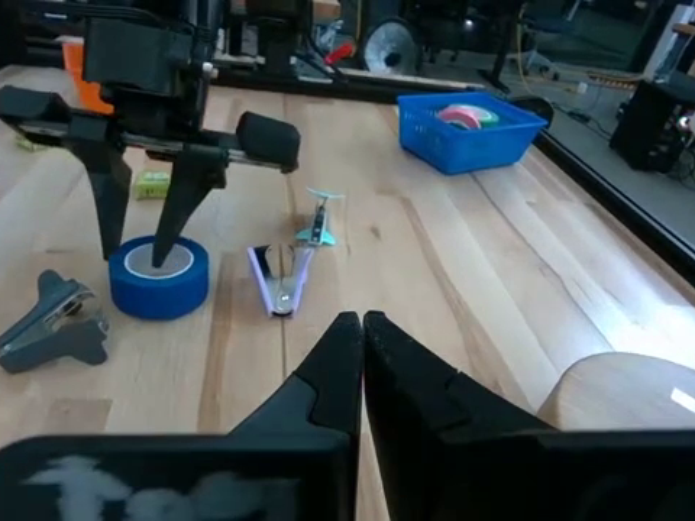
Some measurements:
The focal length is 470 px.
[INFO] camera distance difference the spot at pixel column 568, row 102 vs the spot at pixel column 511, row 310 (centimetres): 336.5
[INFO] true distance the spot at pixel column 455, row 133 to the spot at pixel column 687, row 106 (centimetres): 311.7
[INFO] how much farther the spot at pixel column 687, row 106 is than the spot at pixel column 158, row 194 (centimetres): 245.8
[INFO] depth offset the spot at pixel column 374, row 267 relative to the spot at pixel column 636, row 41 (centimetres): -331.7
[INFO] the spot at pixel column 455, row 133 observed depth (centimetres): 49.8
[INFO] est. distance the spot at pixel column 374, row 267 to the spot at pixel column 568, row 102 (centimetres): 394.9
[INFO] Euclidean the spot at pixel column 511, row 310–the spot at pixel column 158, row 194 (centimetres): 29.9
